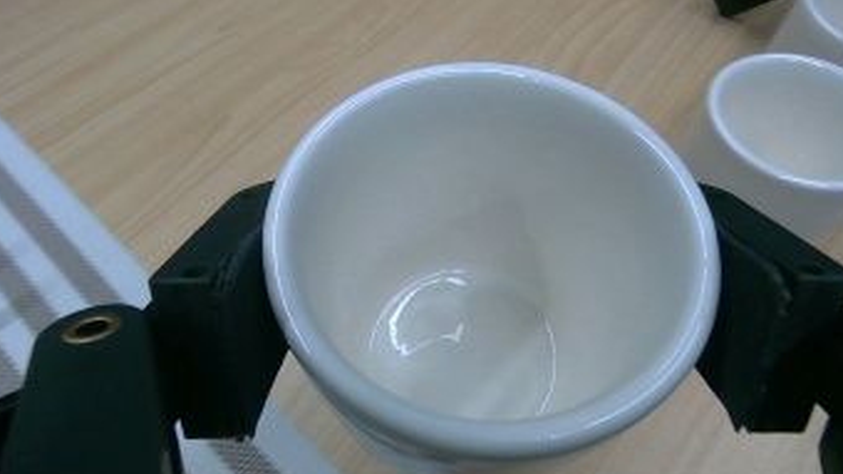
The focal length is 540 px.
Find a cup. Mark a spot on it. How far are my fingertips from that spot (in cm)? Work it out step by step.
Where the fingertips would meet: at (470, 210), depth ~ 10.8 cm
Cup: at (492, 271), depth ~ 13.3 cm
Ahead = object depth - fingertip depth = 13.3 - 10.8 = 2.5 cm
Right of the fingertips ~ 0.6 cm
Down from the fingertips ~ 1.4 cm
Total distance = sqrt(ahead**2 + right**2 + down**2) = sqrt(2.5**2 + 0.6**2 + 1.4**2) = 2.9 cm
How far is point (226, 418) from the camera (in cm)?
7.8
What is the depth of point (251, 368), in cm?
8.1
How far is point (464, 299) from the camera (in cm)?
13.2
